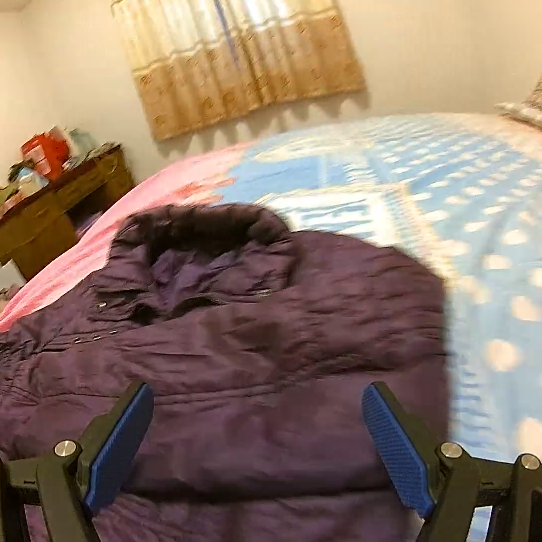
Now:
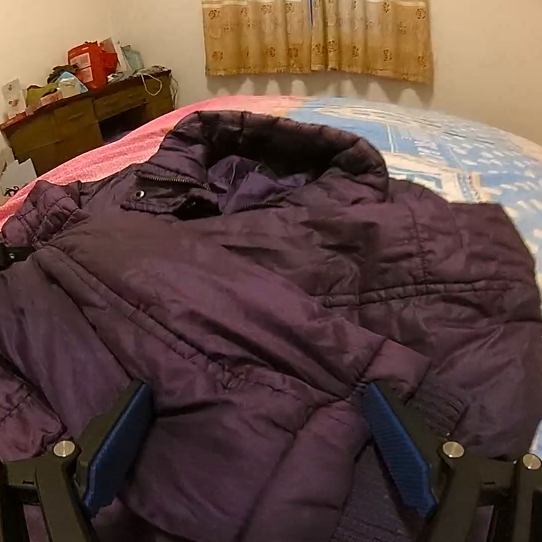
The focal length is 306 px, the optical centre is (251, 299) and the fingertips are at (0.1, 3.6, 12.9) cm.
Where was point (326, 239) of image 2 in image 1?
[239, 343]
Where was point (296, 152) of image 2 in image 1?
[219, 234]
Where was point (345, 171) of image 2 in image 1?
[259, 243]
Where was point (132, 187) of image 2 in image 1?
[94, 300]
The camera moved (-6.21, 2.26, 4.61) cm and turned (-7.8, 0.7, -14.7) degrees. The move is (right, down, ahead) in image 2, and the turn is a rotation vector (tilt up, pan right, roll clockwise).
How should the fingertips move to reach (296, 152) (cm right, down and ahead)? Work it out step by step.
Match in image 1: (219, 234)
Lens distortion: too large to triangulate
Depth ≈ 29.3 cm
Right of the camera ≈ 4.8 cm
Down from the camera ≈ -15.5 cm
From the fingertips = (right, down, depth) - fingertips = (4.8, -15.5, 29.3) - (0.1, 3.6, 12.9) = (4.7, -19.1, 16.4) cm
Between the fingers? no
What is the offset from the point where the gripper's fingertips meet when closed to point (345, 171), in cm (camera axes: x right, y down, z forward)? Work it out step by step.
Match in image 1: (259, 243)
Lens distortion: too large to triangulate
Depth ≈ 26.2 cm
Right of the camera ≈ 8.9 cm
Down from the camera ≈ -12.1 cm
From the fingertips = (right, down, depth) - fingertips = (8.9, -12.1, 26.2) - (0.1, 3.6, 12.9) = (8.8, -15.7, 13.3) cm
Between the fingers? no
